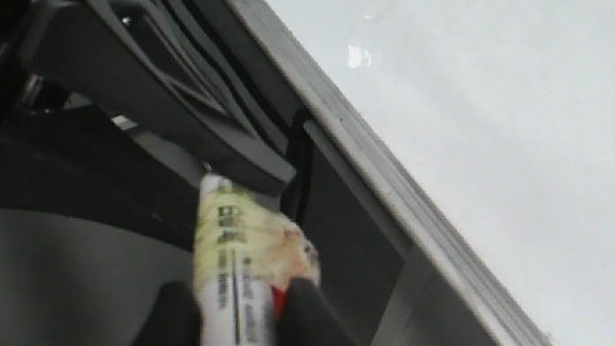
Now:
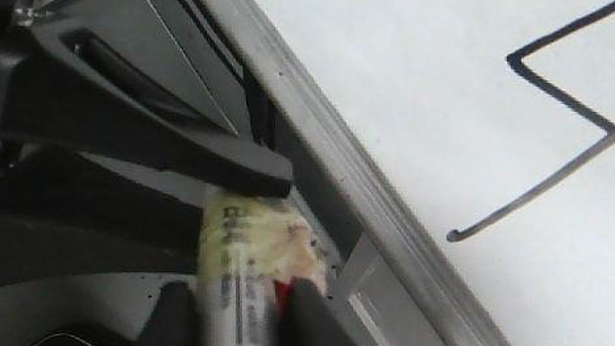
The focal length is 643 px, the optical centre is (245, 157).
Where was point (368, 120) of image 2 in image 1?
[409, 149]
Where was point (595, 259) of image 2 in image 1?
[586, 236]
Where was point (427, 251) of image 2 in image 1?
[457, 244]
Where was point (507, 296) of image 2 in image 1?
[521, 274]
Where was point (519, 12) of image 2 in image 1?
[521, 66]
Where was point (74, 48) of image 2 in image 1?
moved
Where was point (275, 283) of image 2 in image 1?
moved
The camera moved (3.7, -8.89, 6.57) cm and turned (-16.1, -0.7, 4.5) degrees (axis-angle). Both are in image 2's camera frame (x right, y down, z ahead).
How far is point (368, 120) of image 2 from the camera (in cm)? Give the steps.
Match in image 1: (409, 149)
Lens distortion: small
With the camera's turn undone = (409, 149) rotated by (16.1, 0.7, -4.5) degrees = (417, -52)
Parallax in y = -52 - 120 = -172 px
Pixels from centre = -52 - 157 = -209 px
Depth = (focal length · move down - pixels from centre · move ahead) / parallax = (643 · (-8.89) - (-209) · 6.57) / (-172) = (-5716.27 - (-1373.13)) / (-172) = -4343.14 / (-172) = 25.3 cm
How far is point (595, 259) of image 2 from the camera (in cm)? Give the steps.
Match in image 1: (586, 236)
Lens distortion: small
With the camera's turn undone = (586, 236) rotated by (16.1, 0.7, -4.5) degrees = (598, 26)
Parallax in y = 26 - 259 = -233 px
Pixels from centre = 26 - 157 = -131 px
Depth = (focal length · move down - pixels from centre · move ahead) / parallax = (643 · (-8.89) - (-131) · 6.57) / (-233) = (-5716.27 - (-860.67)) / (-233) = -4855.6 / (-233) = 20.8 cm
